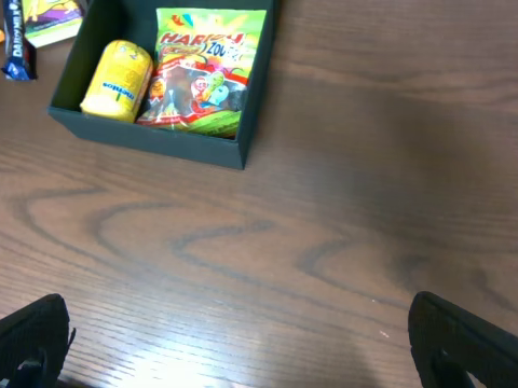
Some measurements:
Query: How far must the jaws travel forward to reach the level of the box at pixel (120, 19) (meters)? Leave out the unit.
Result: 0.41
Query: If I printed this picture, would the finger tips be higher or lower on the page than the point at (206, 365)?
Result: higher
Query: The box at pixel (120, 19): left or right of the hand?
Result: left
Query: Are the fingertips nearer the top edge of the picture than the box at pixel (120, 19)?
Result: no
